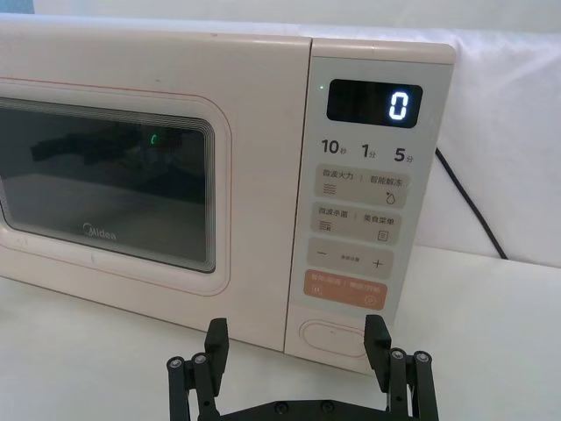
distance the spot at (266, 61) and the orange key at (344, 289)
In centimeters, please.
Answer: 16.2
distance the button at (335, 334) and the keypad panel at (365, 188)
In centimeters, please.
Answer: 12.1
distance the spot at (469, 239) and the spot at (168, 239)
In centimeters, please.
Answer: 43.6
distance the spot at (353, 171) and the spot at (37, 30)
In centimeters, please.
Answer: 24.4
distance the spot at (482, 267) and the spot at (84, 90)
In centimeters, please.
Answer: 51.2
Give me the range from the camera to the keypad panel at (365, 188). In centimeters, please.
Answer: 22.0
